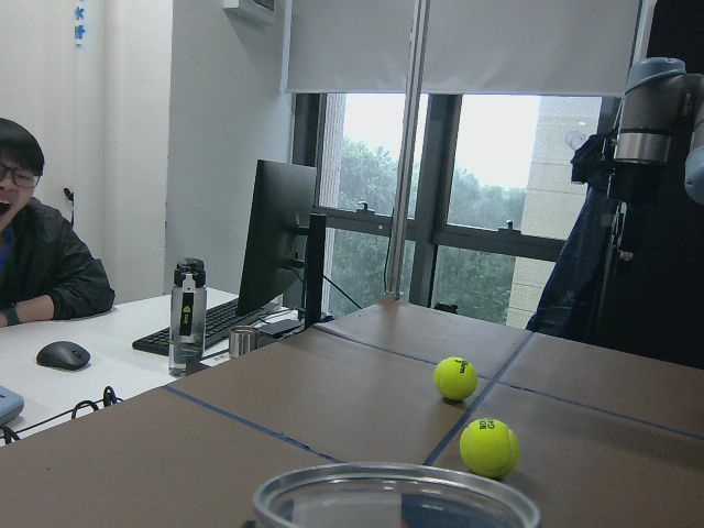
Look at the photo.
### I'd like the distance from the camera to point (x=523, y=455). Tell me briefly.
Roughly 0.666m.

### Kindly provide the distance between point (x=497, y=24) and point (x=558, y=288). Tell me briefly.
~1.235m

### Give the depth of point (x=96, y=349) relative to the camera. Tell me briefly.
Looks like 1.136m.

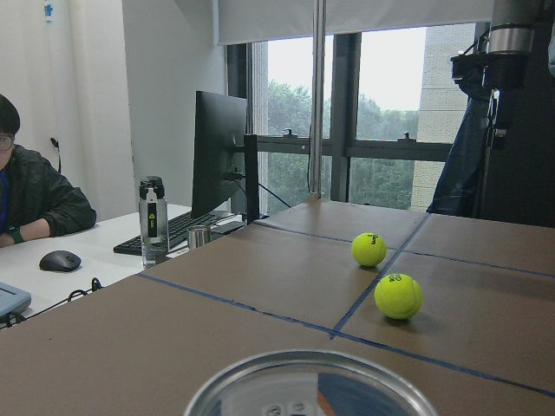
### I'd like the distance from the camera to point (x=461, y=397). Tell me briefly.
Roughly 0.435m.

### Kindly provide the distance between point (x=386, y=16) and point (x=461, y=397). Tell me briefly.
~2.315m

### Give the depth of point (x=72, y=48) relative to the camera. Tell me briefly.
Looks like 2.296m.

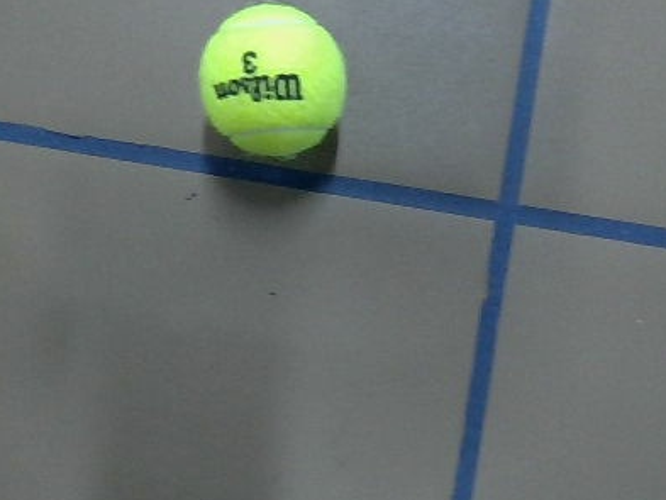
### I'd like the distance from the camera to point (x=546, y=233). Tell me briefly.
Roughly 0.397m.

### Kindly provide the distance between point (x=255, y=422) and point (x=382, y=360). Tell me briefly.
~0.072m

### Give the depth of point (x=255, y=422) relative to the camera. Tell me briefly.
Looks like 0.391m.

